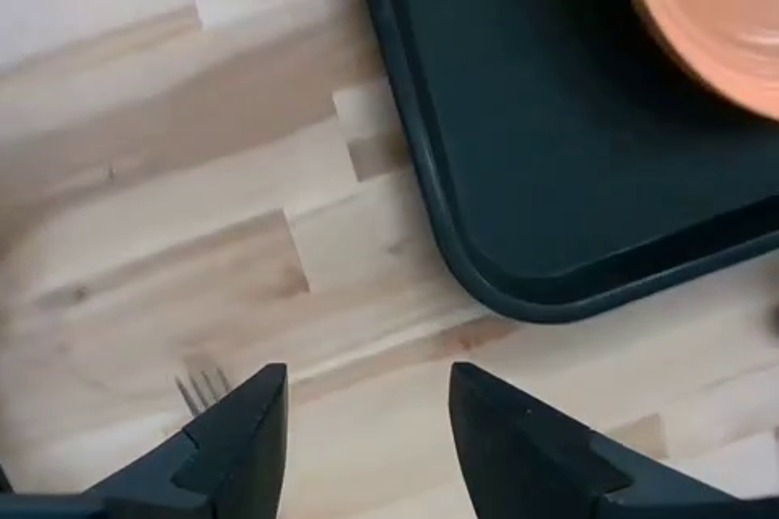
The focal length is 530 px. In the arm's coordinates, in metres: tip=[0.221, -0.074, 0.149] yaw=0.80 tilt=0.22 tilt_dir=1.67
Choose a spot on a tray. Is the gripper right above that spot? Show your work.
Tray: pixel (610, 184)
Going straight down, the gripper lands at: (302, 278)
Offset right in the image ≈ 0.162 m
Offset up in the image ≈ 0.047 m
Image right, in the arm's axes = (cos(yaw), sin(yaw)) = (cos(0.80), sin(0.80)) = (0.697, 0.717)
Image up, in the arm's axes = (-sin(yaw), cos(yaw)) = (-0.717, 0.697)
Move = offset right × image right + offset up × image up = 0.162 × (0.697, 0.717) + 0.047 × (-0.717, 0.697) = (0.079, 0.149) m
New position = tip + move = (0.221, -0.074) + (0.079, 0.149) = (0.300, 0.075) m
Distance to move = √(0.079² + 0.149²) = 0.169 m
Lined up (within 0.02 m)? 0.169 ≥ 0.02, so no
